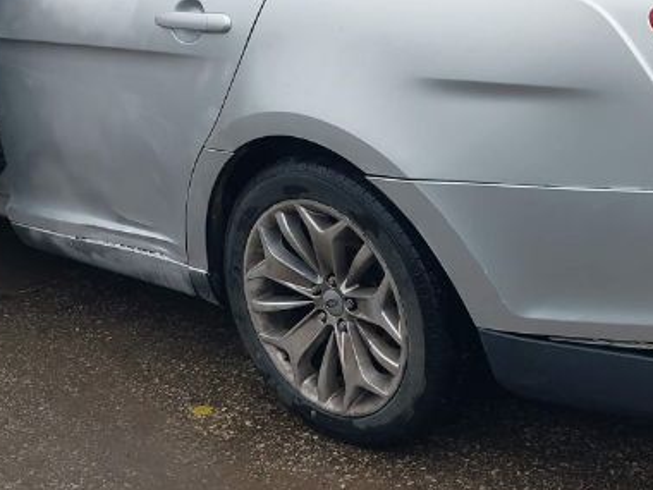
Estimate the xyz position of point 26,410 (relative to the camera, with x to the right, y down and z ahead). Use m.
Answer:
(-0.84, 0.46, 3.54)

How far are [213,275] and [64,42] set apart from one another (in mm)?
829

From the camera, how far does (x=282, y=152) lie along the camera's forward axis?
2.99 meters

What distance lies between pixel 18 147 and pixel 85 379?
30.4 inches

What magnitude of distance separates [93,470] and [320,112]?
44.6 inches

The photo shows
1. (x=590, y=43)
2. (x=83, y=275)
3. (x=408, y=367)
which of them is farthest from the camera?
(x=83, y=275)

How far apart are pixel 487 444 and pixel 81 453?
3.48 feet

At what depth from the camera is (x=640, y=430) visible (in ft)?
10.3

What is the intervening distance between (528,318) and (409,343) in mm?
354

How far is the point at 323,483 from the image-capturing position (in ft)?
9.92

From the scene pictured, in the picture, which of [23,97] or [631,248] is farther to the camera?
[23,97]

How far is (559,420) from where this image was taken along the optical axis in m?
3.23

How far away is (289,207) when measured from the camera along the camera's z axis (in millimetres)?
2989

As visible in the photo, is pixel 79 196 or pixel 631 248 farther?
pixel 79 196

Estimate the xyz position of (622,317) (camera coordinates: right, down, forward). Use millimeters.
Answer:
(596, 145, 2438)

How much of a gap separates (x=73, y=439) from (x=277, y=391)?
0.57 metres

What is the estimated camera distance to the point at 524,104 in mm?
2414

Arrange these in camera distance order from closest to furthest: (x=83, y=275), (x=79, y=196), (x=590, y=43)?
(x=590, y=43)
(x=79, y=196)
(x=83, y=275)

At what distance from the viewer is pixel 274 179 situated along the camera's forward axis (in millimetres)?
2981

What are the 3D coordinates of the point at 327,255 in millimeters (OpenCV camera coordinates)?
(3, 24, 2949)

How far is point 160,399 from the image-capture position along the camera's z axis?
139 inches

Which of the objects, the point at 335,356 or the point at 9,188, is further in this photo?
the point at 9,188

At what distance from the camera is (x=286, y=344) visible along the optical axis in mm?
3175
